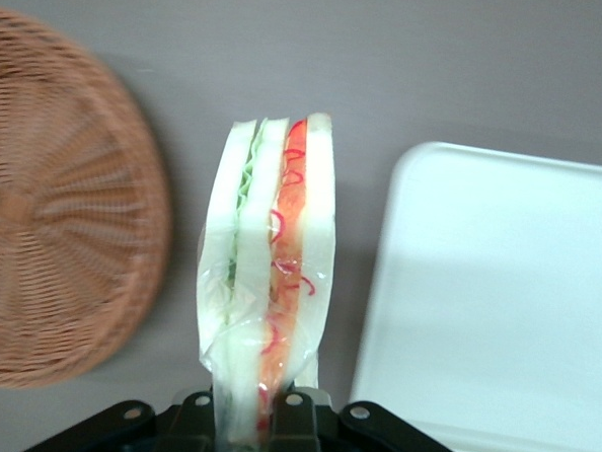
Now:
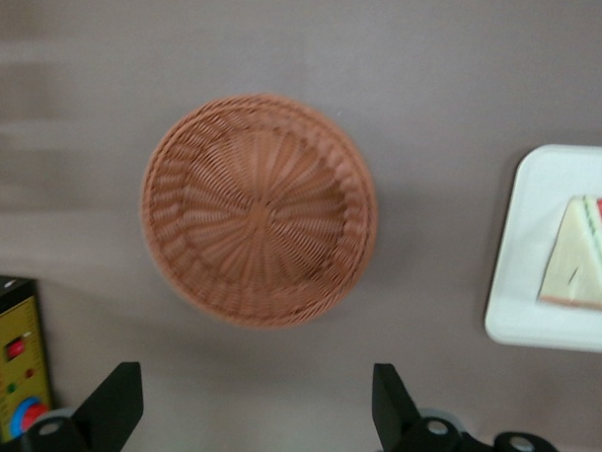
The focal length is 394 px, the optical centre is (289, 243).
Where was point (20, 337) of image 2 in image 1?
out of view
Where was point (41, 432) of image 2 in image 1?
on the gripper
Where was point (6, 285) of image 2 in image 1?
out of view
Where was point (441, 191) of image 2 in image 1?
hidden
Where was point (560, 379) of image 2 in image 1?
out of view
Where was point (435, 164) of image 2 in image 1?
hidden
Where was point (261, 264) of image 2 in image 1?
[18, 284]
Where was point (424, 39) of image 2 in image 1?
out of view
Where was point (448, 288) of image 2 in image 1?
hidden
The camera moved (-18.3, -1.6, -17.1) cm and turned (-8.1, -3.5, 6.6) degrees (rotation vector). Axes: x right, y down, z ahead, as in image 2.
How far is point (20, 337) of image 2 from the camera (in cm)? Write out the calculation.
In image 1: out of view, so can't triangulate
Depth by eye ≈ 57.2 cm
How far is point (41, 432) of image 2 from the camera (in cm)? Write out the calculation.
In image 1: it moves with the camera, so can't triangulate
Depth by eye ≈ 10.2 cm
